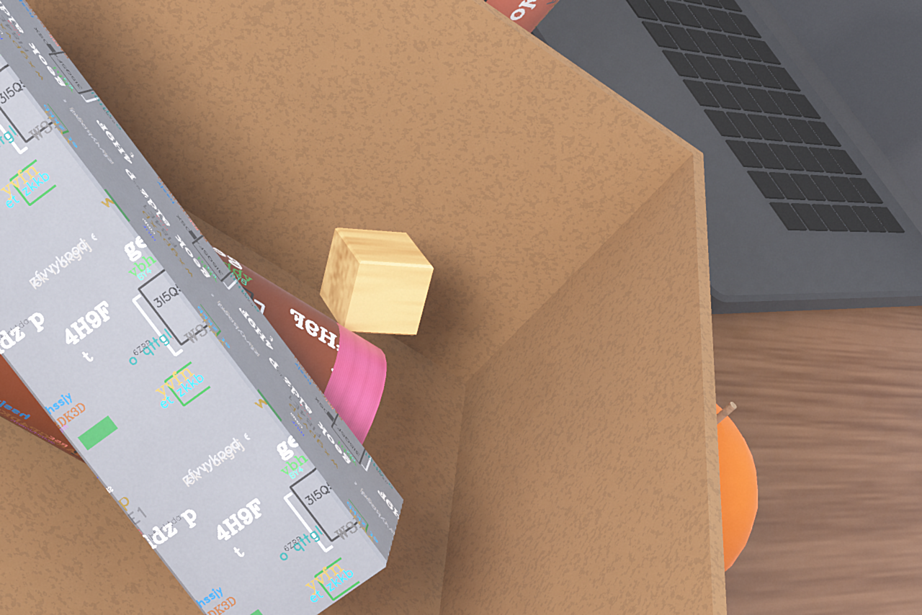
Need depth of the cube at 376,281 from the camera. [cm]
50.3 cm
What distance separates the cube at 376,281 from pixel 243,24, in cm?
9.8 cm
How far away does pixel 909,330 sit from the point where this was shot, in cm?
88.4 cm
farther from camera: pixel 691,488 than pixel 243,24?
no
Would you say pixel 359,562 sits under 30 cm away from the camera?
no
